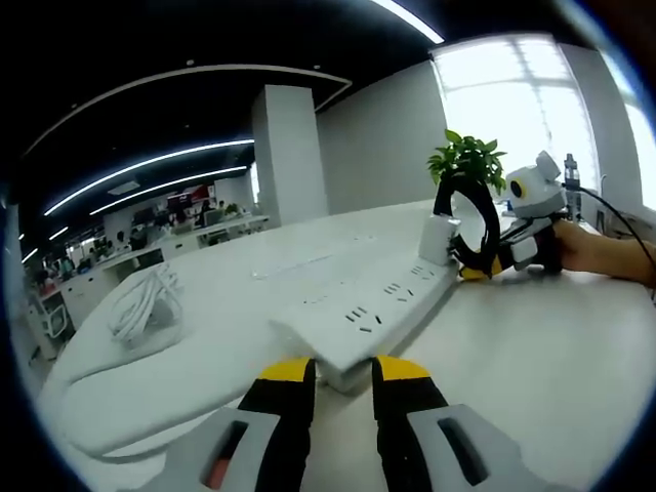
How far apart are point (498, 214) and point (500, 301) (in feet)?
2.228

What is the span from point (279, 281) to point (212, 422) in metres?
0.268

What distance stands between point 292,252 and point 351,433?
0.405m

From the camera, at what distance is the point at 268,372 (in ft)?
0.287

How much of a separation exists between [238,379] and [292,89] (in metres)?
3.137

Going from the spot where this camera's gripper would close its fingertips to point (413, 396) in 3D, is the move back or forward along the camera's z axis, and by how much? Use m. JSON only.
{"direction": "back", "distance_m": 0.055}

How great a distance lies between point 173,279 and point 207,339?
23.3 cm

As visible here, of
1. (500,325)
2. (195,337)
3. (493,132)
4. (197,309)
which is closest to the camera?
(500,325)

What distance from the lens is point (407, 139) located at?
217.8 cm

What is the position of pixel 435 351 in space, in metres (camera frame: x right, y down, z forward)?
(0.070, 0.067, 0.136)

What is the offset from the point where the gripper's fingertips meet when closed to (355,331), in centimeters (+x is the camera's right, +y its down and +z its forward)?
(1.2, -0.6, 0.2)

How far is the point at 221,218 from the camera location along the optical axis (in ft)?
11.844

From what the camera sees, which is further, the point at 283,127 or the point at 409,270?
the point at 283,127

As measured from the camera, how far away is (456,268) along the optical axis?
213 millimetres

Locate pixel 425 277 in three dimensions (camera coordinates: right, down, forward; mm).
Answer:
(78, 17, 184)

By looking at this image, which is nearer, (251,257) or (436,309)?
(436,309)

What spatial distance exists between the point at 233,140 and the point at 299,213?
115.06 inches

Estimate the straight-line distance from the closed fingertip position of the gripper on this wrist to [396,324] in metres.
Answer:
0.042

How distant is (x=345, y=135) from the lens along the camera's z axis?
2.877 meters

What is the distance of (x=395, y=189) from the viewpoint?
2.554 metres

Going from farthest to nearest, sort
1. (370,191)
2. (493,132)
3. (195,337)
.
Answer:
(370,191) > (493,132) > (195,337)

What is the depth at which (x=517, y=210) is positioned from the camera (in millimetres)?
215

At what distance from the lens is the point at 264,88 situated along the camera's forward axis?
199.5 cm

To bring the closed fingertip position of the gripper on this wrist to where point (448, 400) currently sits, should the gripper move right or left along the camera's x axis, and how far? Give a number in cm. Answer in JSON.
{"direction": "right", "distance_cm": 6.6}

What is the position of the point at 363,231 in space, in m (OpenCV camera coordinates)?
(0.066, -0.074, 0.584)

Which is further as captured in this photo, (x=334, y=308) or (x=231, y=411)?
(x=334, y=308)

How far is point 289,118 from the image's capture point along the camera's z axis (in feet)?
7.463
